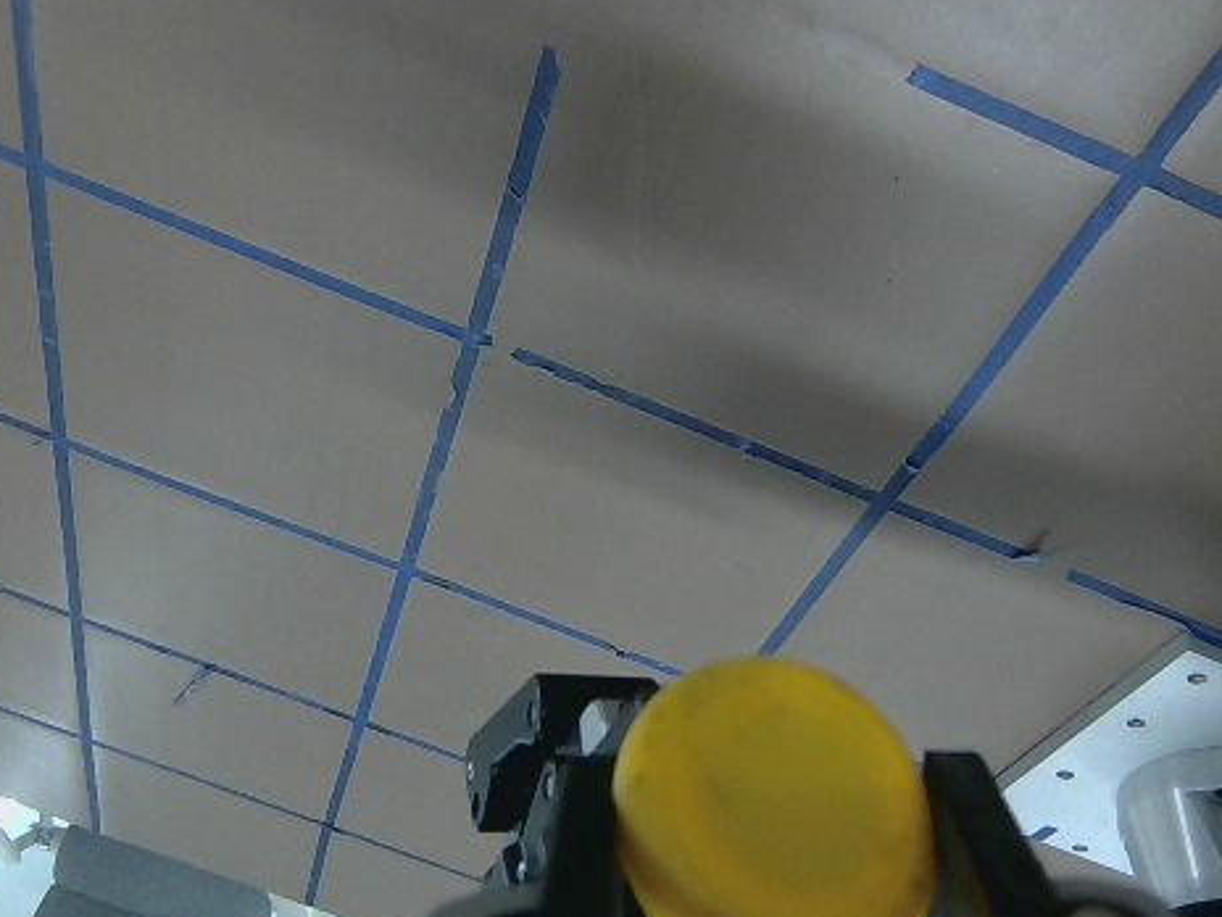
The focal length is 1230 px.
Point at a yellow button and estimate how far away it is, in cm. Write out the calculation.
Position in the image: (767, 794)
Edge pixels: (621, 843), (928, 816)
Apparent size = √((928 - 621)² + (843 - 816)²) = 308 px
True size ≈ 3.6 cm
Depth = focal length · true size / apparent size = 1230 · 3.6 / 308 = 14.4 cm
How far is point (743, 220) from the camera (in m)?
0.556
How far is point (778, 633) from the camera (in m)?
0.784
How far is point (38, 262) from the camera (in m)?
0.677
